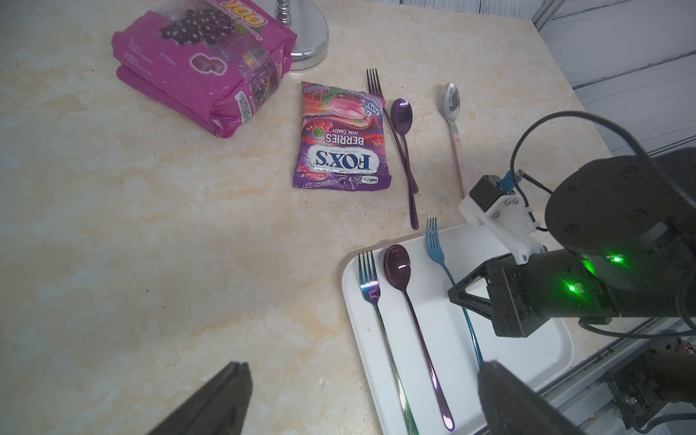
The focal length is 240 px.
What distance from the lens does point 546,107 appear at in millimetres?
543

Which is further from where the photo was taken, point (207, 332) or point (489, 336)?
point (489, 336)

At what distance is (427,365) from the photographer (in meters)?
0.29

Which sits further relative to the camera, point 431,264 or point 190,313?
point 431,264

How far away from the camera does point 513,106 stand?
507 millimetres

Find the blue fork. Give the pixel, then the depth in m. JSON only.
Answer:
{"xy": [436, 246], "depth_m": 0.337}

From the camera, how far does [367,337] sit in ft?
0.92

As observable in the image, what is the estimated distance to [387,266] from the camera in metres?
0.30

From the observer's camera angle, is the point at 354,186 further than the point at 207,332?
Yes

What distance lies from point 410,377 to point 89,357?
0.31 meters

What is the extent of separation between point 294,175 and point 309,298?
0.14 metres

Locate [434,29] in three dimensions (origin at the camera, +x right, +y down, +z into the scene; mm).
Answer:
(172, -386, 513)

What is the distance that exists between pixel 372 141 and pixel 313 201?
111 mm

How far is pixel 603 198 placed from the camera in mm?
134

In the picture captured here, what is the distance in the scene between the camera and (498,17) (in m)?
0.61

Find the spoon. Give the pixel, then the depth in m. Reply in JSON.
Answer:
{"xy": [397, 269], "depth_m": 0.298}

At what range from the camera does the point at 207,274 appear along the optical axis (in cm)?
25.7

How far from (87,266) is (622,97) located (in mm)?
1014

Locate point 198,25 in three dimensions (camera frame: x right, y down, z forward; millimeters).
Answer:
(-173, -209, 271)
